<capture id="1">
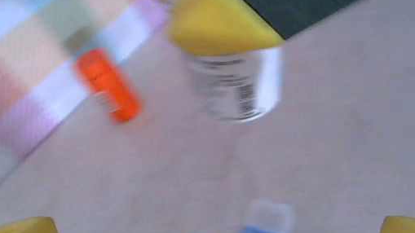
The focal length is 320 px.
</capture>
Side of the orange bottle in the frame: left.
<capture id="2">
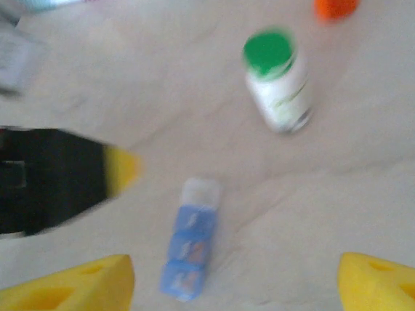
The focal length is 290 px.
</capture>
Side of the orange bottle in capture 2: right.
